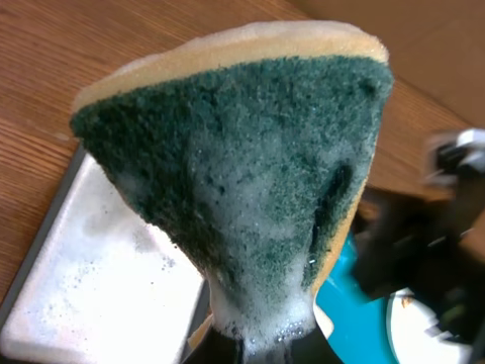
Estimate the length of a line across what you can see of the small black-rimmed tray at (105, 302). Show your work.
Actual span ≈ 18.5 cm
Edge pixels: (27, 253), (188, 334)
Span in pixels = sqrt((188 - 27)^2 + (334 - 253)^2) = 180 px
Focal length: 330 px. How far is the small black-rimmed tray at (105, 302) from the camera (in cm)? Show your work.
Distance from the camera = focal length * actual span / span in pixels = 330 * 18.5 / 180 = 33.9 cm
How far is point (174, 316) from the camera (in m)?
0.37
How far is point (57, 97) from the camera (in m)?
0.38
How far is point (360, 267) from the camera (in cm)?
23.4
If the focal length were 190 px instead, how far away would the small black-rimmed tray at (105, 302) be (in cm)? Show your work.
Distance from the camera = focal length * actual span / span in pixels = 190 * 18.5 / 180 = 19.5 cm
